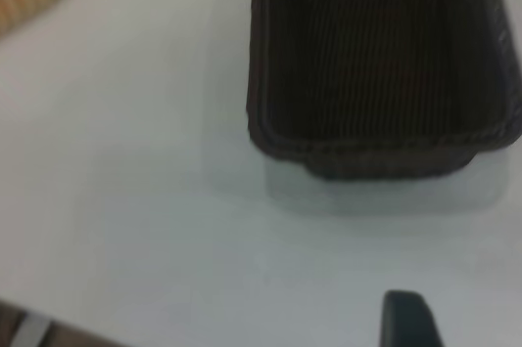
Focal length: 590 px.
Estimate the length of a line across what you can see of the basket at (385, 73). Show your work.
Actual size ≈ 18.8 cm
Edges: (251, 62), (517, 62)
Apparent size = 517 − 251 = 266 px
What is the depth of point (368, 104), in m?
0.533
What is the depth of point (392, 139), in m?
0.402
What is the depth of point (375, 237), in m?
0.476
